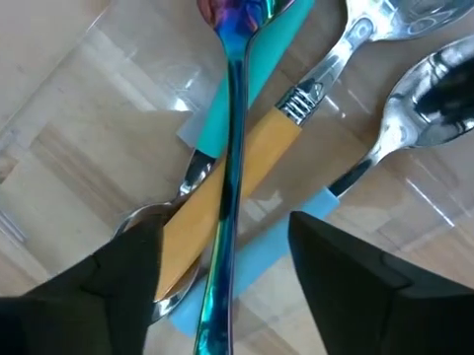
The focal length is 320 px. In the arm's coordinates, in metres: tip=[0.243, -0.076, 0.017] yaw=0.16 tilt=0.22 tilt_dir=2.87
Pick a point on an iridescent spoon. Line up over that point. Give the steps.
Iridescent spoon: at (236, 18)
Where the gripper would land: (236, 219)
Gap right in the image ≈ -0.002 m
Gap up in the image ≈ 0.068 m
Image right, in the arm's axes = (cos(yaw), sin(yaw)) = (cos(0.16), sin(0.16)) = (0.987, 0.159)
Image up, in the arm's axes = (-sin(yaw), cos(yaw)) = (-0.159, 0.987)
Move = gap right × image right + gap up × image up = -0.002 × (0.987, 0.159) + 0.068 × (-0.159, 0.987) = (-0.013, 0.067) m
New position = tip + move = (0.243, -0.076) + (-0.013, 0.067) = (0.230, -0.009) m
Length of the move = √((-0.013)² + 0.067²) = 0.068 m
Lined up before the move (within 0.02 m)? 0.068 ≥ 0.02, so no
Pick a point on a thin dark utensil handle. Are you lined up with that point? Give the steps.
Thin dark utensil handle: at (214, 336)
Where the gripper would land: (236, 219)
Gap right in the image ≈ -0.007 m
Gap up in the image ≈ -0.047 m
Image right, in the arm's axes = (cos(yaw), sin(yaw)) = (cos(0.16), sin(0.16)) = (0.987, 0.159)
Image up, in the arm's axes = (-sin(yaw), cos(yaw)) = (-0.159, 0.987)
Move = gap right × image right + gap up × image up = -0.007 × (0.987, 0.159) + (-0.047) × (-0.159, 0.987) = (0.001, -0.048) m
New position = tip + move = (0.243, -0.076) + (0.001, -0.048) = (0.244, -0.124) m
Length of the move = √(0.001² + (-0.048)²) = 0.048 m
Lined up (within 0.02 m)? 0.048 ≥ 0.02, so no
